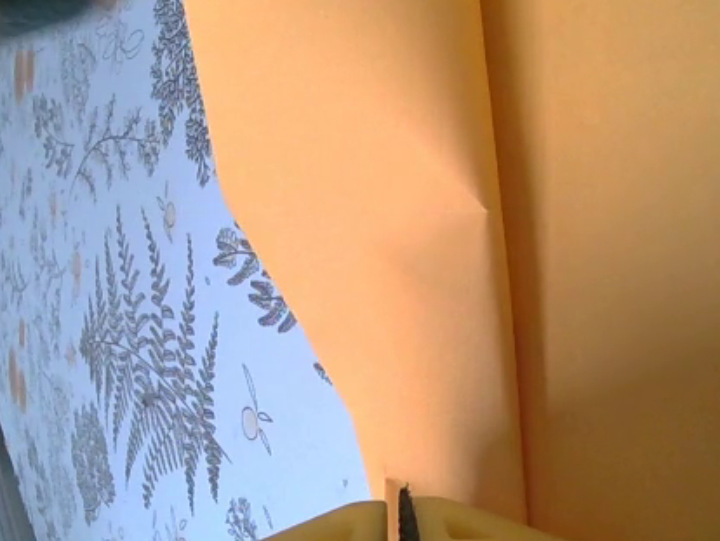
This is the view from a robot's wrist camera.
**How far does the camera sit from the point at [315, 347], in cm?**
12.0

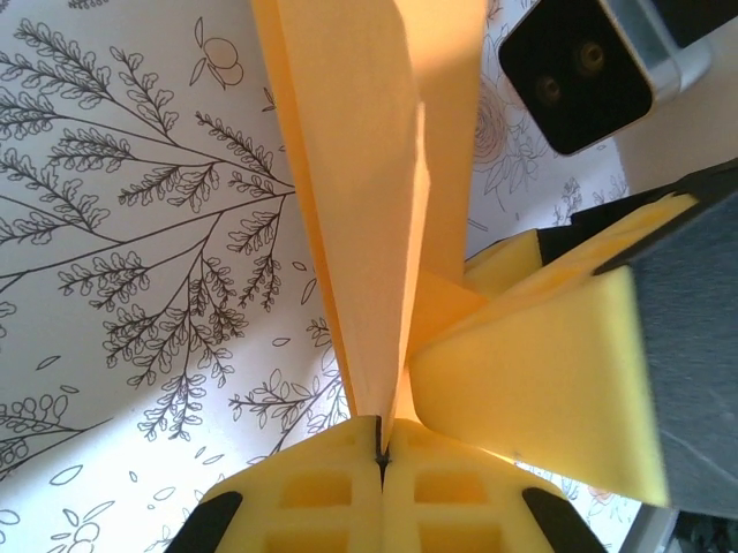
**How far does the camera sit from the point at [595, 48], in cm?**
11.8

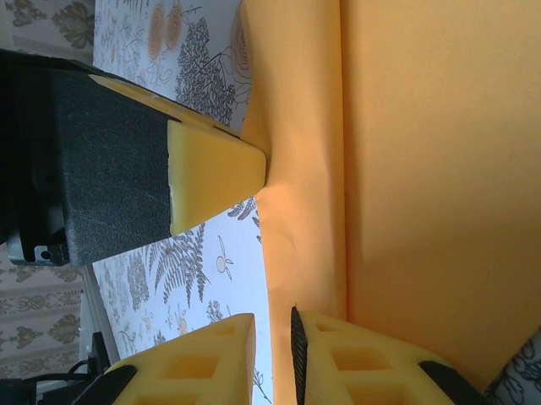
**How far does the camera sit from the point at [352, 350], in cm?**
7.1

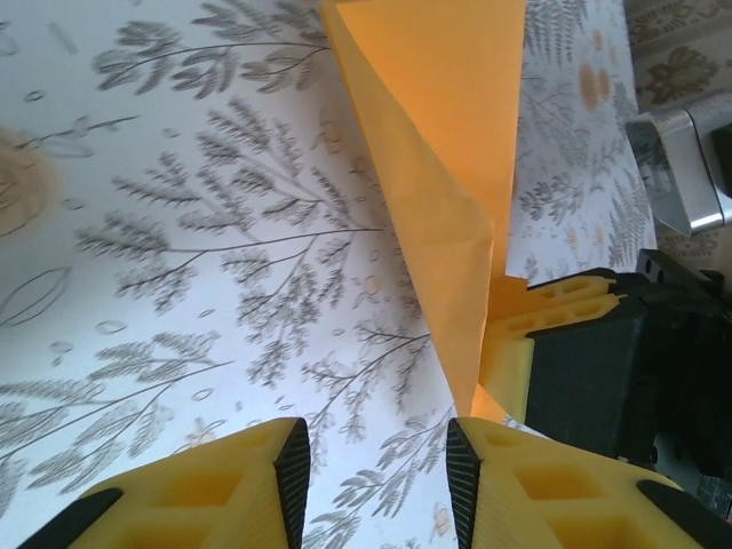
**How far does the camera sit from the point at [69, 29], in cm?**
12.7

